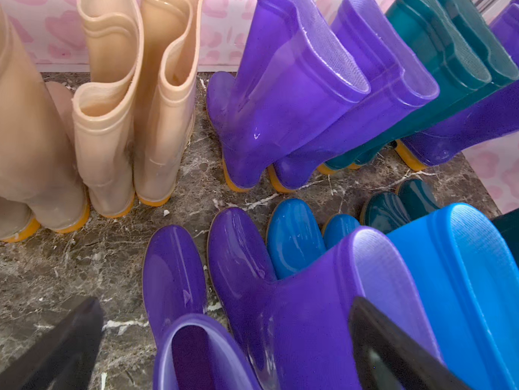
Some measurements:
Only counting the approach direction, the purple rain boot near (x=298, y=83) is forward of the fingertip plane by 0.19 meters.
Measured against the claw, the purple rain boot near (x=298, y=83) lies right.
